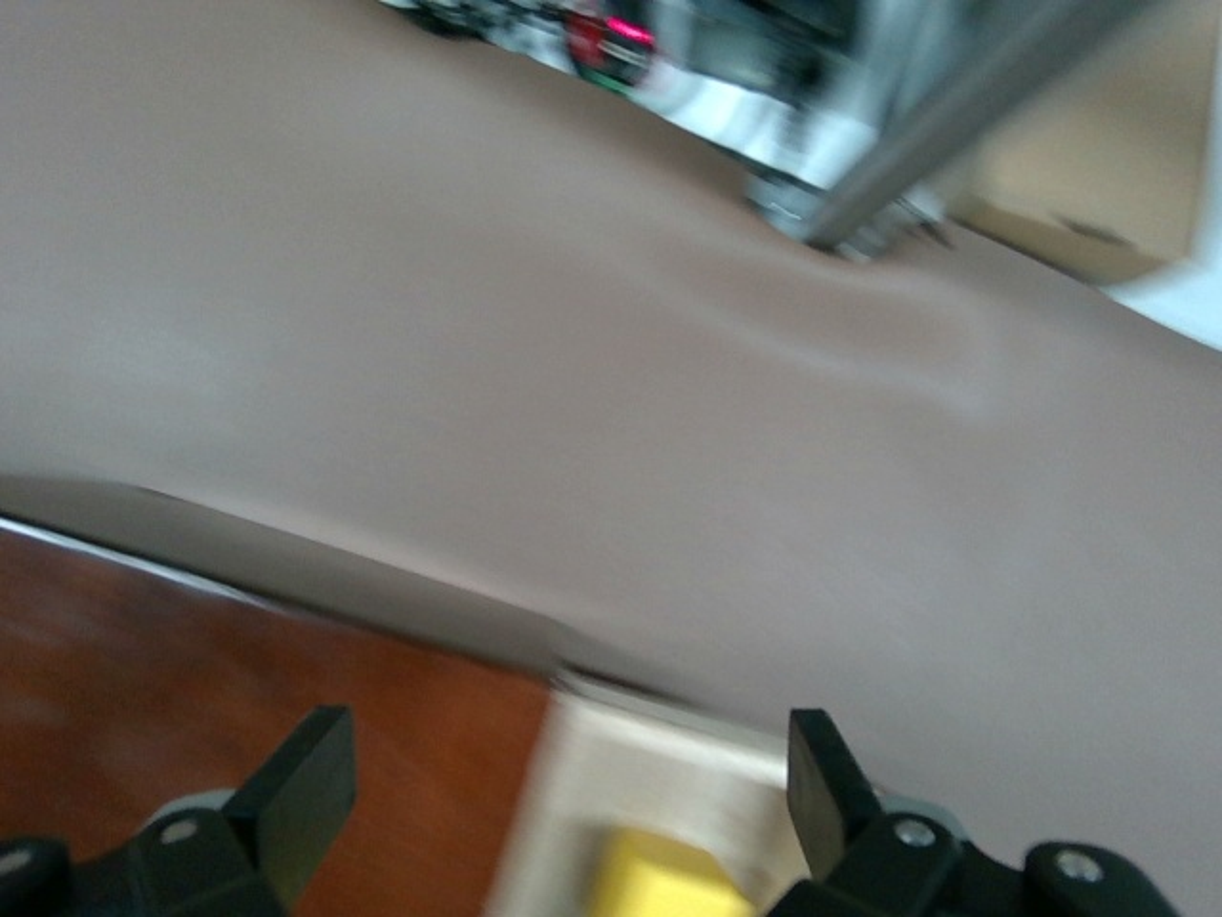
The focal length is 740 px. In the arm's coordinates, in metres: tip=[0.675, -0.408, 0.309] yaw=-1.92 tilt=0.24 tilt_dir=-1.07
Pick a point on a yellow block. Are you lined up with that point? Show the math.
Yellow block: at (659, 881)
Spot straight below the gripper: (542, 664)
Gap right in the picture ≈ 0.057 m
Gap up in the picture ≈ -0.111 m
Picture right, in the arm's axes = (cos(yaw), sin(yaw)) = (cos(-1.92), sin(-1.92)) = (-0.342, -0.940)
Picture up, in the arm's axes = (-sin(yaw), cos(yaw)) = (0.940, -0.342)
Move = gap right × picture right + gap up × picture up = 0.057 × (-0.342, -0.940) + (-0.111) × (0.940, -0.342) = (-0.124, -0.016) m
Goal = tip + move = (0.675, -0.408) + (-0.124, -0.016) = (0.551, -0.424) m
Length of the move = √((-0.124)² + (-0.016)²) = 0.125 m
Lined up (within 0.02 m)? 0.125 ≥ 0.02, so no
